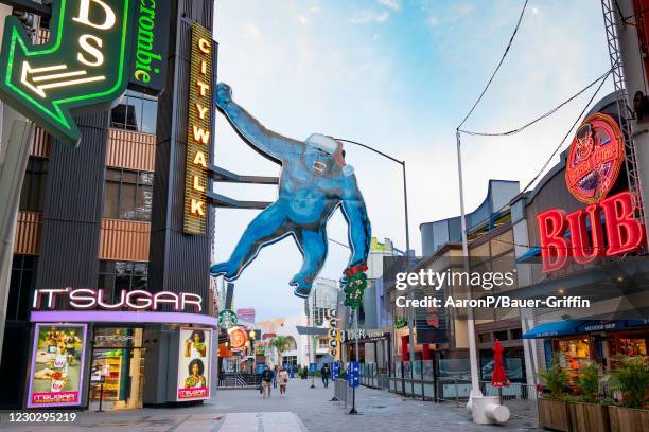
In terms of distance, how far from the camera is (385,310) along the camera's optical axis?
62250 millimetres

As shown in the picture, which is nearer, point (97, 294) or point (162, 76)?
point (162, 76)

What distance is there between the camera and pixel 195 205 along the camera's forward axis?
26953 mm

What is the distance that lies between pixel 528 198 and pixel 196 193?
53.9 feet

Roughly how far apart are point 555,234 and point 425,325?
2129 centimetres

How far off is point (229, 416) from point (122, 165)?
13.4m

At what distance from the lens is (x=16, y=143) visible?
607 cm

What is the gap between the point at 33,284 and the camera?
24.3 metres

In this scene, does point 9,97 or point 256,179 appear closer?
point 9,97

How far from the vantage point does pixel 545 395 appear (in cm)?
1622

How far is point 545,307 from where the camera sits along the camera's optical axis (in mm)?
27047

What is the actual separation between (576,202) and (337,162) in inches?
424

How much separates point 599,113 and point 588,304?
801 cm

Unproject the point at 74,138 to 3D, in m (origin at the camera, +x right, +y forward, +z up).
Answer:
(-2.69, 6.18, 0.84)

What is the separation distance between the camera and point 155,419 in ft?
64.8

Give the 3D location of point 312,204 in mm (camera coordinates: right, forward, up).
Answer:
(-557, 26281, 509)

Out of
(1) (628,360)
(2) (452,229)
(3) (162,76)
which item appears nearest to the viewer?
(3) (162,76)

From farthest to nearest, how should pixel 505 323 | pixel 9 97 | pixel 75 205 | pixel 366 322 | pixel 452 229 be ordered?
pixel 366 322, pixel 452 229, pixel 505 323, pixel 75 205, pixel 9 97

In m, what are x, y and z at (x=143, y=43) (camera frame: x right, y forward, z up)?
(-5.65, 17.97, 5.38)

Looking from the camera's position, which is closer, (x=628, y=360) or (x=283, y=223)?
(x=628, y=360)

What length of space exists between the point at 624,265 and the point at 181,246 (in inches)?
711

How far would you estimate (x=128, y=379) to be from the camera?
25.3 metres

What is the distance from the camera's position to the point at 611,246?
2047 cm
